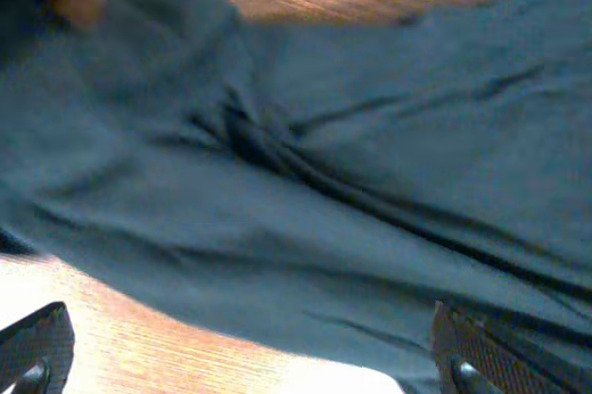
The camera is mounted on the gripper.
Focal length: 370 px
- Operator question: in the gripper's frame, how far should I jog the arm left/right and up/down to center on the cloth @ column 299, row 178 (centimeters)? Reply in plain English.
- Shift 2.9 cm to the right and 2.2 cm down.
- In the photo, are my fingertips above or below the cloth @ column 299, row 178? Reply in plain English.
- In the photo, the fingertips are below the cloth @ column 299, row 178.
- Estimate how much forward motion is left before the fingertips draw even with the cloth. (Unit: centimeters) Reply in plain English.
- About 13.8 cm.
